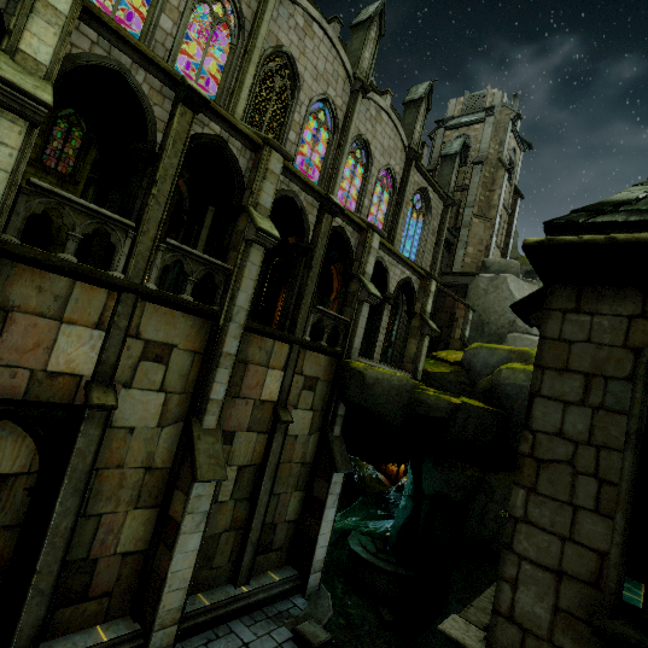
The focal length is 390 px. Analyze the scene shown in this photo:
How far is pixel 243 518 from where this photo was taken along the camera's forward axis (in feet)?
41.5

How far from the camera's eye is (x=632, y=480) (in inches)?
140

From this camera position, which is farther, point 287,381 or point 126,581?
point 287,381

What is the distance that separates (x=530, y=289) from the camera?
2736cm

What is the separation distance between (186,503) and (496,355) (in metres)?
15.6

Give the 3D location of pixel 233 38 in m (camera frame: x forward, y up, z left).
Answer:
(14.18, 10.67, 3.39)

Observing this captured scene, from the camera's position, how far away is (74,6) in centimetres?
761

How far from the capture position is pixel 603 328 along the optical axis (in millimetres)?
3941

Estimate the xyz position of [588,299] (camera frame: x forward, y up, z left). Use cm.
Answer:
(408, 25, -275)

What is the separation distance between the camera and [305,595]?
1393 cm

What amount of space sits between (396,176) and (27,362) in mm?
20938

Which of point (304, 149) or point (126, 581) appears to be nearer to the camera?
point (126, 581)

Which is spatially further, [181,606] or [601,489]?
[181,606]

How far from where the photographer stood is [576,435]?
12.7 feet

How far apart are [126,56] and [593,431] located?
11.5 meters

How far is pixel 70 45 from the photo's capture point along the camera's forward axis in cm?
803

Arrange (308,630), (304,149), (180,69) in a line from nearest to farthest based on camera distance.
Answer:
1. (308,630)
2. (180,69)
3. (304,149)

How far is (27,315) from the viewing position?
7.68 m

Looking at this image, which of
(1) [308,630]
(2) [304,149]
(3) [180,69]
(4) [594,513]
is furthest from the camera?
(2) [304,149]

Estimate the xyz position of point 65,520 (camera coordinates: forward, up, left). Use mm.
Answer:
(8359, -4282, 5635)

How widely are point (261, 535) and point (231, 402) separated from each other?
15.7 feet

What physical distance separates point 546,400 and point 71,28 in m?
10.7

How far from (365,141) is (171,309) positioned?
50.6 ft
